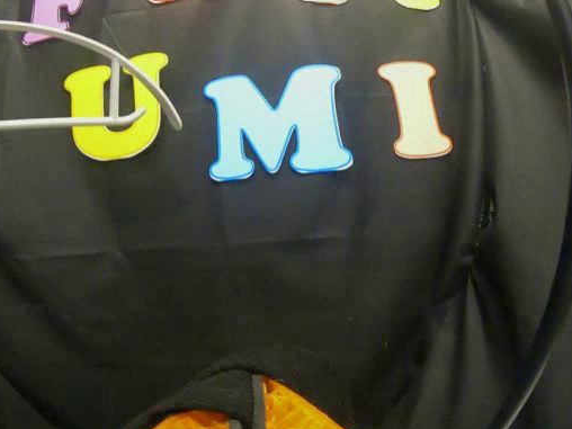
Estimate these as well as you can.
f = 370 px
**Question:** Tell me if the surface at (311,98) is beyond 0.6 meters from the camera. (Y/N)
**Answer:** Y

**Question:** What depth would a depth sensor at the camera report for the surface at (211,255)?
**Answer:** roughly 0.796 meters

**Question:** The surface at (300,148) — depth?
**Answer:** roughly 0.824 meters

